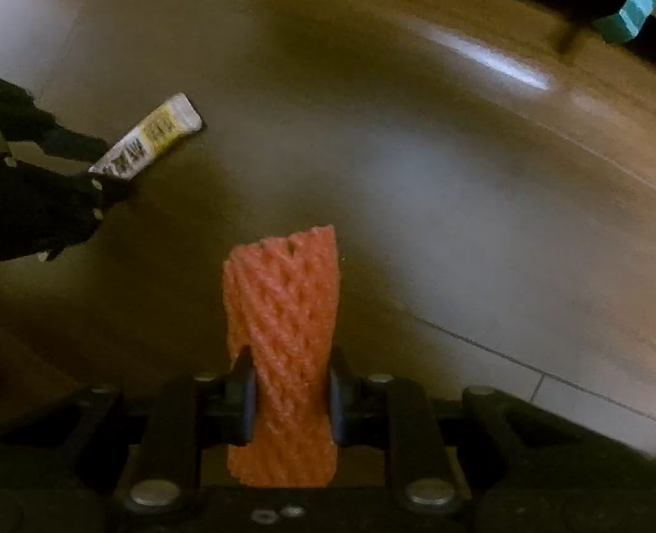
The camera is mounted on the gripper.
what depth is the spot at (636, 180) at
Depth: 10.0 in.
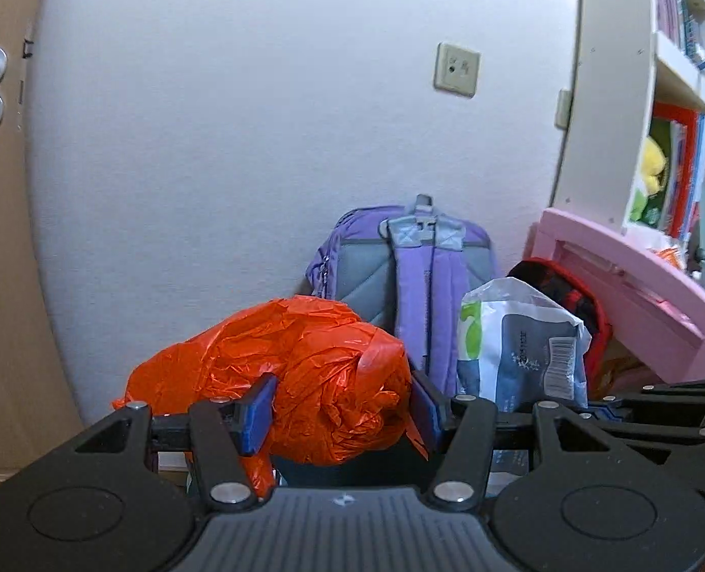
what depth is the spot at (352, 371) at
Depth: 5.5 in.
